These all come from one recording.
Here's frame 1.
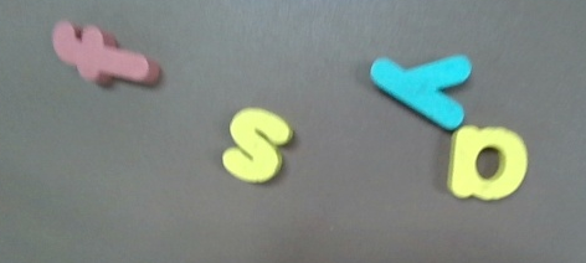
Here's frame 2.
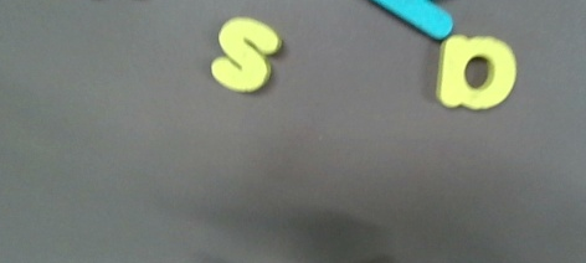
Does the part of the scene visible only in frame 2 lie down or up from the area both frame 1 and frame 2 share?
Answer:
Down
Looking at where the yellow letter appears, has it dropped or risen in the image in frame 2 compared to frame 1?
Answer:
Risen
